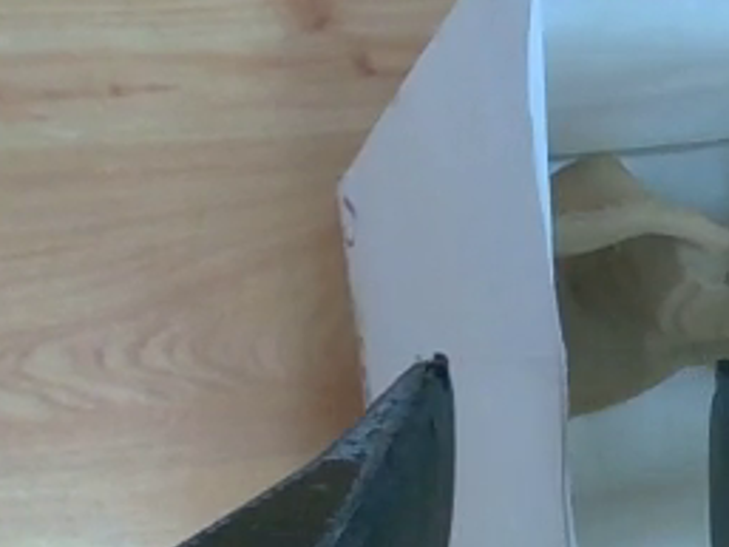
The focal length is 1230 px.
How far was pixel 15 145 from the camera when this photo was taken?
393mm

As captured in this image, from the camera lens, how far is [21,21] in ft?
1.30

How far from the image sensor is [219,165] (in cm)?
39.9

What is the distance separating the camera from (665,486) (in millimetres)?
364

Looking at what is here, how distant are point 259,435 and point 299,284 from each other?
0.158 feet

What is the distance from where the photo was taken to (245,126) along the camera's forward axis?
15.78 inches

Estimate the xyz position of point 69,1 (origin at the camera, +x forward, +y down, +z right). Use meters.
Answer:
(0.398, -0.084, -0.088)

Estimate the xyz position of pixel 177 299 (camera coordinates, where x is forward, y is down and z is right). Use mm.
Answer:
(395, 8, -55)

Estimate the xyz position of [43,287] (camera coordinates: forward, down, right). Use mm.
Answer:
(391, 4, -93)

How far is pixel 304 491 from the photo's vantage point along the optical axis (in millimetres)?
105

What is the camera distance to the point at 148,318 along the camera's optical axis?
394mm

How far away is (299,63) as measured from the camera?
0.40m

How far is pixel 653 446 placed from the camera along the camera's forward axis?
37.4cm
